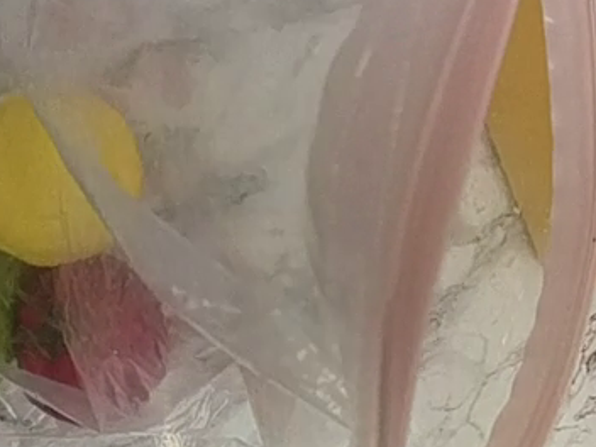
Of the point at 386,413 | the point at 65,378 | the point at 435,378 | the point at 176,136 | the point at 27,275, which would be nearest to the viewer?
the point at 386,413

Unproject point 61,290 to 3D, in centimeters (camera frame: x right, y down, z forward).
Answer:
(-11.6, 3.3, 26.4)

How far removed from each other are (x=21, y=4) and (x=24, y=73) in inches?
1.70

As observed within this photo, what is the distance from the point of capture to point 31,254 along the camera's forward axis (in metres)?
0.24

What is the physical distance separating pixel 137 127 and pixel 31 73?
2.71 inches

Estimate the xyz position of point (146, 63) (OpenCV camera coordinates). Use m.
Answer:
(-0.089, -0.090, 0.313)

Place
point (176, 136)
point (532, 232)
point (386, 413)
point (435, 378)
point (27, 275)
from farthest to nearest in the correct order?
1. point (532, 232)
2. point (435, 378)
3. point (176, 136)
4. point (27, 275)
5. point (386, 413)

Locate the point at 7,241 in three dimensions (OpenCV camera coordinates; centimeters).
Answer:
(-12.8, 0.9, 23.1)

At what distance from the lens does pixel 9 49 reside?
0.28 metres

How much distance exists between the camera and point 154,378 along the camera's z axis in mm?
300

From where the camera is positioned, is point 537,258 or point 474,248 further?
point 537,258

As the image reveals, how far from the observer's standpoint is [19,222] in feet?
0.75

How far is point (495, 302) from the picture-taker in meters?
0.41

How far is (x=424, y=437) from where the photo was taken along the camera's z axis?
381 mm

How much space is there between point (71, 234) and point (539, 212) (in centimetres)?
33.2

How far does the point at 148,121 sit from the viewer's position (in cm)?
31.0

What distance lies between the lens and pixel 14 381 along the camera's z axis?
26.0cm

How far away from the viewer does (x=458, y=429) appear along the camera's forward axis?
0.39 meters

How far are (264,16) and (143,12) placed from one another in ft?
0.25

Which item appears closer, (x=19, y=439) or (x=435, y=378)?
(x=19, y=439)

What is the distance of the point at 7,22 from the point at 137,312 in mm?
176

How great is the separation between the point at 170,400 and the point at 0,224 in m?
0.14
